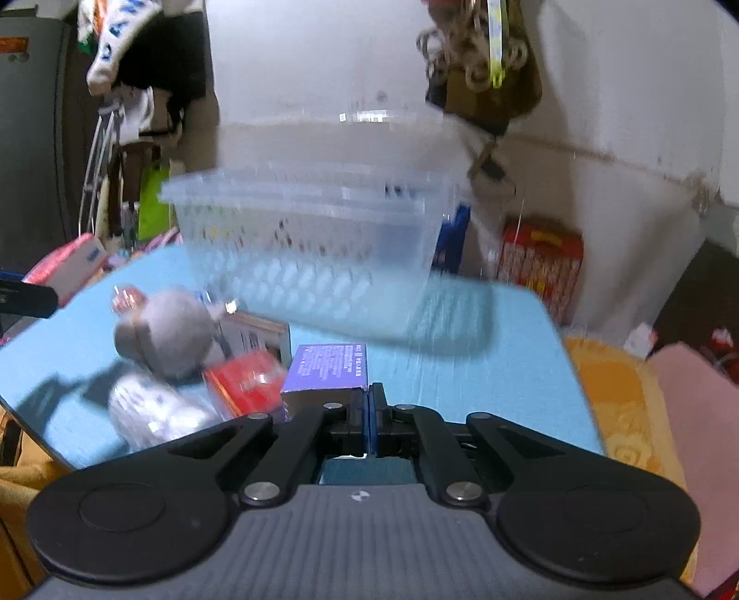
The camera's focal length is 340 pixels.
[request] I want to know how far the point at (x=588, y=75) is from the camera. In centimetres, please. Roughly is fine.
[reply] Somewhere near 67 cm.
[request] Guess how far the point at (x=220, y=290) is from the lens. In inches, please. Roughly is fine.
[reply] The point at (x=220, y=290) sits about 13 in away.
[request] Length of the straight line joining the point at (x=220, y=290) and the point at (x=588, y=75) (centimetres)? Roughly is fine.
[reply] Approximately 109 cm.
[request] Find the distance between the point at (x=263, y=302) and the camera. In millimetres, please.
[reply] Roughly 311 mm from the viewpoint.
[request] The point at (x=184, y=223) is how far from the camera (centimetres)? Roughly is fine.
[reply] Depth: 30 cm.
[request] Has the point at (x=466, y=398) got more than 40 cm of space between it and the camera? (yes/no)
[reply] no
